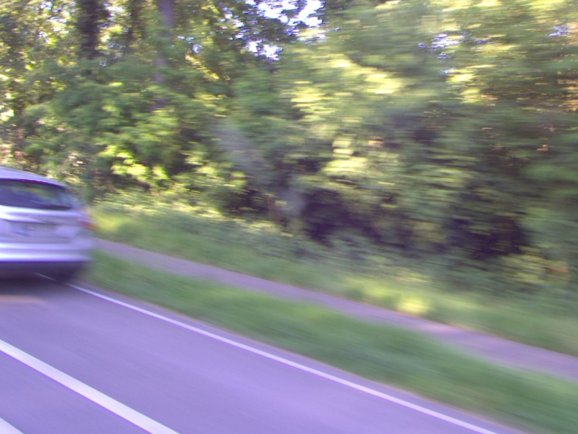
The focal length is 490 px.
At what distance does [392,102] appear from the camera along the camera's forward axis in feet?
36.6

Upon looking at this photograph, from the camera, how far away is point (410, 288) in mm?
8973

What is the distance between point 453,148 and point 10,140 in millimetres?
21110

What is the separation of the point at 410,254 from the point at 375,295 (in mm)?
2824

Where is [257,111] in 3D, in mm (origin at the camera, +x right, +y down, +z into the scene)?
(-767, -2606, 12776)

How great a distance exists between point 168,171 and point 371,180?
956cm

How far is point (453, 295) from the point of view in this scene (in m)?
9.62

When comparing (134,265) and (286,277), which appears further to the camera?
(286,277)

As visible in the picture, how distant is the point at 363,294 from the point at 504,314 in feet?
8.44

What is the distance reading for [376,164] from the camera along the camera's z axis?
421 inches

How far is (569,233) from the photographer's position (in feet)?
29.4

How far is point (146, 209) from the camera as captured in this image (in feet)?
52.1

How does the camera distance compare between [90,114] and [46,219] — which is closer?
[46,219]

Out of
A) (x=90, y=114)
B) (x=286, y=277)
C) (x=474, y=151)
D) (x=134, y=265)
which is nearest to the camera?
(x=134, y=265)

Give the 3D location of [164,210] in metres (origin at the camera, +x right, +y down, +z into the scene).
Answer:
(-3.56, -0.19, 14.87)

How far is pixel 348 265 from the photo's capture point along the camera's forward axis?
35.1 ft

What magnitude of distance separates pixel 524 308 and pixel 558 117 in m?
4.09

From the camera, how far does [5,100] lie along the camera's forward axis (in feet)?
89.8

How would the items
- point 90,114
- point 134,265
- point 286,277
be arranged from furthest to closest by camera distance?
point 90,114 > point 286,277 > point 134,265

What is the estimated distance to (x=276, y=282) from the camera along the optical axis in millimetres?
10477

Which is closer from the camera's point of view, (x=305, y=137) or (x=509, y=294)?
(x=509, y=294)

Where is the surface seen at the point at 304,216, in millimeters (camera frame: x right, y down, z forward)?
(444, -9, 13340)

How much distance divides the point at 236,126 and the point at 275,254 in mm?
3522
